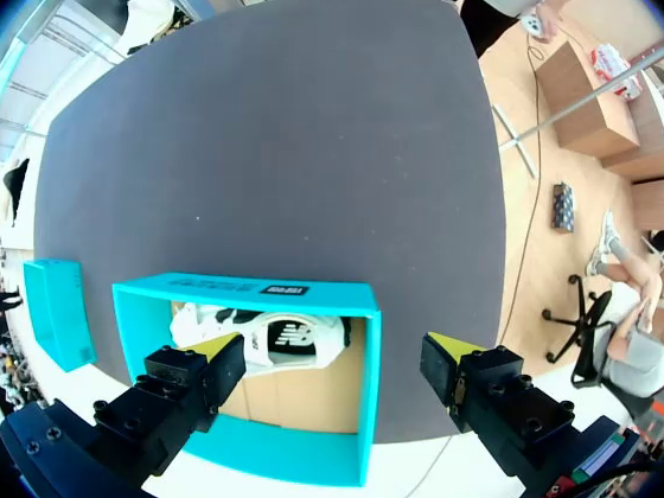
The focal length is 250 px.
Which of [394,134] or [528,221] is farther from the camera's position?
[528,221]

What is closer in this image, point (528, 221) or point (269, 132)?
point (269, 132)

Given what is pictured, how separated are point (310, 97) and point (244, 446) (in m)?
0.612

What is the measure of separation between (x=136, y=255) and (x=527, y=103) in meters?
1.893

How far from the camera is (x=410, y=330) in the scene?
1.205 ft

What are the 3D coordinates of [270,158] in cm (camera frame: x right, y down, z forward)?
(-9.8, -14.4, 37.4)

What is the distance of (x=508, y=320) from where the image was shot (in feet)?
3.475

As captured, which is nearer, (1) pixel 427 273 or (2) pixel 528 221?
(1) pixel 427 273

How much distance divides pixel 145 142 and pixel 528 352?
1893mm

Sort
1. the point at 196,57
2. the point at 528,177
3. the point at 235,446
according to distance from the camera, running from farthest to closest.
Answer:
the point at 528,177
the point at 196,57
the point at 235,446

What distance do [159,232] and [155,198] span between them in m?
0.069

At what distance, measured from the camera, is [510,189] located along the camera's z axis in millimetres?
1016

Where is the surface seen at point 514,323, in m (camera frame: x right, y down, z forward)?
(0.982, 0.410, 1.056)

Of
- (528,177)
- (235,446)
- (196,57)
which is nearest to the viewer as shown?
(235,446)

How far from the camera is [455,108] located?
0.344 meters

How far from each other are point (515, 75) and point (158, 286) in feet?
6.279

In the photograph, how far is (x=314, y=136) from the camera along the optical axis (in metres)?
0.367

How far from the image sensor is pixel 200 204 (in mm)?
388

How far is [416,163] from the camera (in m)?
0.355

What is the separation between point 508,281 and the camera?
1.049 meters

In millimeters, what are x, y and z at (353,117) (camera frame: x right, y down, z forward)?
(35, -208, 360)

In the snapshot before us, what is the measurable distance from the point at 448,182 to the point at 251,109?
0.352 meters

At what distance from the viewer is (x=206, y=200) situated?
0.387 meters
